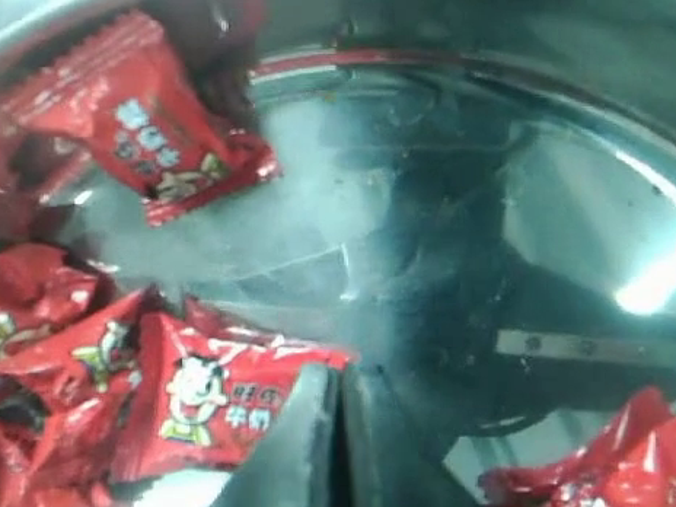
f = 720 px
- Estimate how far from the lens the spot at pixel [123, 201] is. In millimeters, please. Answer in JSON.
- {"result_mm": 141}
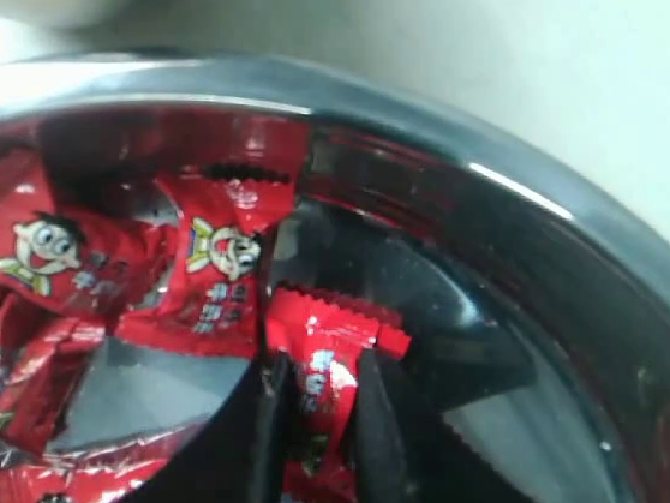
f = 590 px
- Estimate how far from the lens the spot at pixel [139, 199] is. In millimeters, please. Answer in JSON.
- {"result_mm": 123}
